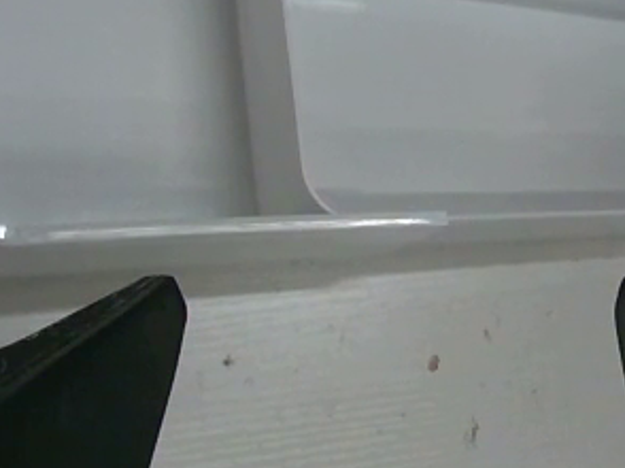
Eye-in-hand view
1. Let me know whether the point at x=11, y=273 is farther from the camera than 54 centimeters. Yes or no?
No.
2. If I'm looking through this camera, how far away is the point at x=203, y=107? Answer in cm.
About 26.6 centimeters.
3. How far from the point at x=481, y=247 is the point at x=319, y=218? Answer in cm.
That's roughly 9.2 centimeters.
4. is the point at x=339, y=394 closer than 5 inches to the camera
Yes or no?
No.
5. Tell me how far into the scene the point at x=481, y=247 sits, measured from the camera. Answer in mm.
That's 295 millimeters.
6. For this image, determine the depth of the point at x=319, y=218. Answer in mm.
The point at x=319, y=218 sits about 225 millimeters away.
